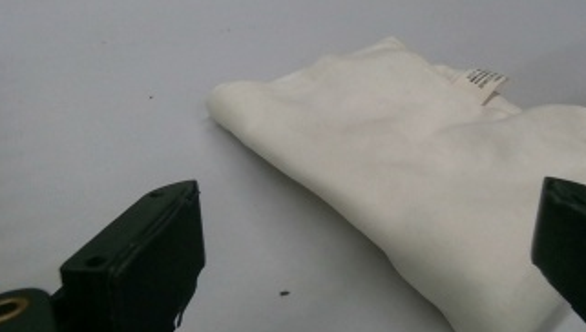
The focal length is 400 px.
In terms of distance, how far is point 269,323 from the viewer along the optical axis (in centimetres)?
15.0

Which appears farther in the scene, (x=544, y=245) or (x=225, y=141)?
(x=225, y=141)

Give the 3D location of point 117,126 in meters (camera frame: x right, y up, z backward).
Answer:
(-0.092, 0.021, -0.217)

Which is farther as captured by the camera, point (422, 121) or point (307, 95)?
point (307, 95)

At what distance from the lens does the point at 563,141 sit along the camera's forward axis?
16.1 centimetres

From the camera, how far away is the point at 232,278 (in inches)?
6.39

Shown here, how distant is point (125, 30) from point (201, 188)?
0.500 feet

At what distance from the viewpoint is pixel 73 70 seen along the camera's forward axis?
247 millimetres

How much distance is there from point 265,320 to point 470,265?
3.07 inches

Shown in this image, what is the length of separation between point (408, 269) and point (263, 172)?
3.46 inches

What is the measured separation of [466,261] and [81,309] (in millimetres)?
111

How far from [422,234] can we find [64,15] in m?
0.282

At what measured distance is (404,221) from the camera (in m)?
0.148

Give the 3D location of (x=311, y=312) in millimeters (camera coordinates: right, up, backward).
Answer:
(7, -58, -154)

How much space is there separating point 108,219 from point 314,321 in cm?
9.9

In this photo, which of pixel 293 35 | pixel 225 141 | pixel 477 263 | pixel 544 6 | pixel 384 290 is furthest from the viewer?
pixel 544 6

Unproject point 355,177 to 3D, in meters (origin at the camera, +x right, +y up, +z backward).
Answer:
(0.027, -0.005, -0.169)

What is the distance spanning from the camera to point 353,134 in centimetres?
18.9

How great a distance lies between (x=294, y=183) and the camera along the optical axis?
19.7cm

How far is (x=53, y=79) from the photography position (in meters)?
0.240

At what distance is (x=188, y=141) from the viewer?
213 millimetres

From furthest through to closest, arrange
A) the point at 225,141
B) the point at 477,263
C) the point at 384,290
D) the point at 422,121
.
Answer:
the point at 225,141 > the point at 422,121 > the point at 384,290 > the point at 477,263

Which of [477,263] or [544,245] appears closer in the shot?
[544,245]
